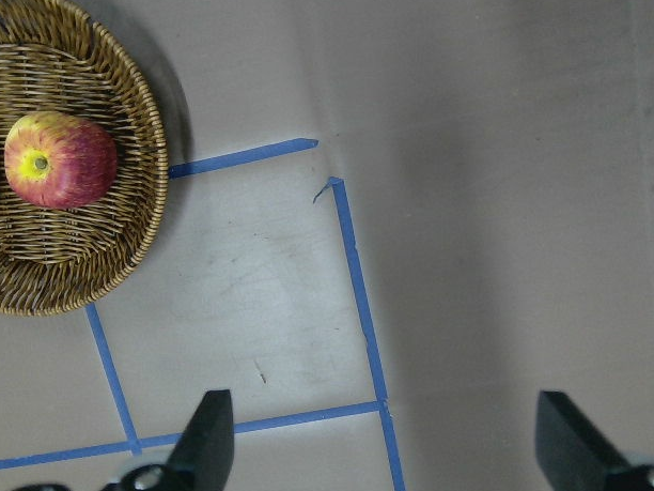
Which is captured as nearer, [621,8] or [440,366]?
[621,8]

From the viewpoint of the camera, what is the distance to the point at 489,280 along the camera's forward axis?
1.310ft

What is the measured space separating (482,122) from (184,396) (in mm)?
339

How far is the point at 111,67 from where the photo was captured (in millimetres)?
367

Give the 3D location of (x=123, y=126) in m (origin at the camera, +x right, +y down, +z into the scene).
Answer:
(-0.158, -0.092, 0.390)

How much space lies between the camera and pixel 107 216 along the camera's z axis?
40.5 centimetres

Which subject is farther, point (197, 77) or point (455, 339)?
point (455, 339)

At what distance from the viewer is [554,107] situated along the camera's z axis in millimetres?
366

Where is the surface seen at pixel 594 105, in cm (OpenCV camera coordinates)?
(19.8, -10.4, 36.3)

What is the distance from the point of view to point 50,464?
0.47 meters

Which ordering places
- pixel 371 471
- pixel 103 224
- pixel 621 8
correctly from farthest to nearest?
pixel 371 471 > pixel 103 224 > pixel 621 8

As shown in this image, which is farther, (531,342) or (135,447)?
(135,447)

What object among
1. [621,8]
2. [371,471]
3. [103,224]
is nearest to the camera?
[621,8]

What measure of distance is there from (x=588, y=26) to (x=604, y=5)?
1.7 centimetres

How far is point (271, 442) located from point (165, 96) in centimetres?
30.6

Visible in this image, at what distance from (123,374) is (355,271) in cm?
22.6

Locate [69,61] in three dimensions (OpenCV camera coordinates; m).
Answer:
(-0.194, -0.139, 0.380)

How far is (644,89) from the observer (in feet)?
1.17

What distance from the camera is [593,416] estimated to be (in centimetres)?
42.1

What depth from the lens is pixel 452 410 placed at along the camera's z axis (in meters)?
0.43

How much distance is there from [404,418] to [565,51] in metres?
0.32

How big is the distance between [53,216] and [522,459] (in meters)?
0.45

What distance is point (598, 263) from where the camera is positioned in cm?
39.1
